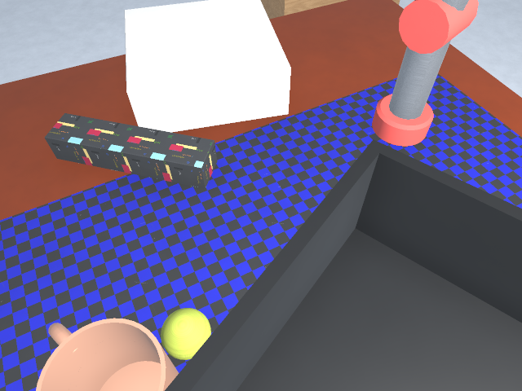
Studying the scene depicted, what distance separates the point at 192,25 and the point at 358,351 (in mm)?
462

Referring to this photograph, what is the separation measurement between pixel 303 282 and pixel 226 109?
27.1cm

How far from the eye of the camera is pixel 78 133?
0.480 metres

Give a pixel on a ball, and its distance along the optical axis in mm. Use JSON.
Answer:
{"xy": [184, 332], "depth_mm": 329}

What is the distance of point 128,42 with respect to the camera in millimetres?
532

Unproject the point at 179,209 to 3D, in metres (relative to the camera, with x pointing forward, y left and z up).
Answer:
(0.457, 0.092, -0.016)

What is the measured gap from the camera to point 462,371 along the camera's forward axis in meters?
0.345

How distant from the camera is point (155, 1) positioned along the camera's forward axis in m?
2.128

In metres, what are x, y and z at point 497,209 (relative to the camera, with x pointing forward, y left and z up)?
(0.306, -0.180, -0.011)

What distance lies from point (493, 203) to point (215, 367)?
0.780 feet

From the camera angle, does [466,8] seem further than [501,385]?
Yes

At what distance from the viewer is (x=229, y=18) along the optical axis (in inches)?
22.36

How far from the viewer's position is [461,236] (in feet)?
1.139

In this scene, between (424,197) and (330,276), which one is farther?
(330,276)

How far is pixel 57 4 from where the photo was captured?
2.116 m

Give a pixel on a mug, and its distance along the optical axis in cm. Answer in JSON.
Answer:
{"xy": [106, 359], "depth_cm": 32.1}

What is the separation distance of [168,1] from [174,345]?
2.176m

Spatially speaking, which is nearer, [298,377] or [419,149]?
[298,377]

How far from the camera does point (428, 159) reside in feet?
1.643
